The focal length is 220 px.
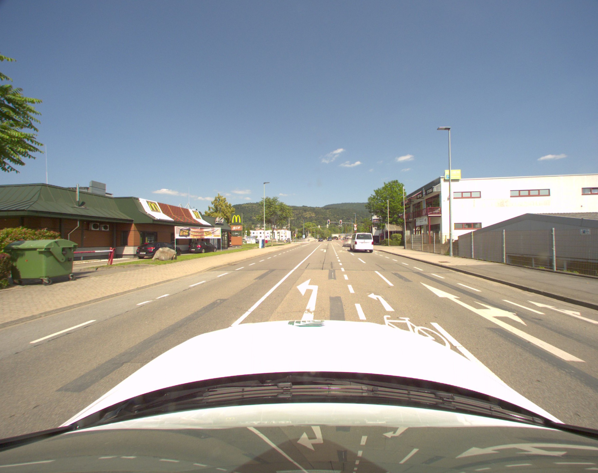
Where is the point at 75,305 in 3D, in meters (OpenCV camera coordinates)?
(-5.60, 1.70, 5.49)

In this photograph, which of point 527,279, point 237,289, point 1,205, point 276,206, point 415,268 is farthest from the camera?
point 276,206

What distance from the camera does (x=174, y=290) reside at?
6975 millimetres

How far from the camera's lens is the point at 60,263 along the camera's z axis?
24.4 feet

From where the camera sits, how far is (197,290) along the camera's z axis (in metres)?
6.86

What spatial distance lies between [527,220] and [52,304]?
24.2 meters

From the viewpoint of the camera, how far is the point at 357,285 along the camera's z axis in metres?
7.06

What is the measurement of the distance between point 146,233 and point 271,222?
2141cm

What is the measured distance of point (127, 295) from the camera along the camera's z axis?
6445mm

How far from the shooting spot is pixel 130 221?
19337 mm

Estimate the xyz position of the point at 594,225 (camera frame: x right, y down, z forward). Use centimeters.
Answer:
(1519, -48, 1167)

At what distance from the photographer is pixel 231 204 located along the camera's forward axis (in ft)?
188

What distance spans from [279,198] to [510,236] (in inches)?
1233

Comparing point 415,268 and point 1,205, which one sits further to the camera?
point 1,205

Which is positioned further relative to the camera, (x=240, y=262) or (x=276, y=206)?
(x=276, y=206)

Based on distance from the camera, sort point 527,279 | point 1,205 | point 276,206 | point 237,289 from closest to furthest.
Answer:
point 237,289 → point 527,279 → point 1,205 → point 276,206

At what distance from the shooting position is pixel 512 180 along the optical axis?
27979 mm

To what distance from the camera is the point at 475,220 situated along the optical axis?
2841 cm

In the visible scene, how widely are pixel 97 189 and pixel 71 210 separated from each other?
5.01 m

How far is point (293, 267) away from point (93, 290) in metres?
7.48

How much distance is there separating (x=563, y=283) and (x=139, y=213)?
2582 centimetres

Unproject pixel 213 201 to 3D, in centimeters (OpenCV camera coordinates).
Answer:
(-2276, -856, 5684)

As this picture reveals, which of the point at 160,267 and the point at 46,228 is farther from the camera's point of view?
the point at 46,228
